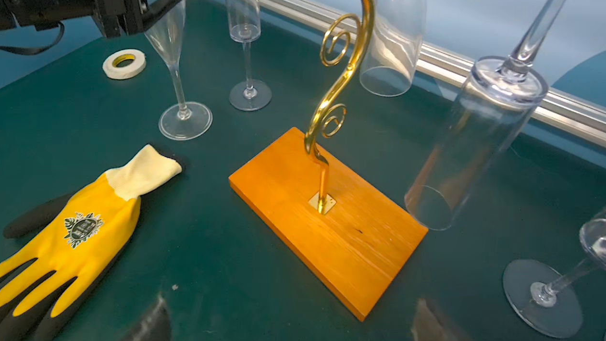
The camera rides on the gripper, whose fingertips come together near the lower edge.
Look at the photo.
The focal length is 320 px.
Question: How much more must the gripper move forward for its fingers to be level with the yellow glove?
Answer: about 7.5 in

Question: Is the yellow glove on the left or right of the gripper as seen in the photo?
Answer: left

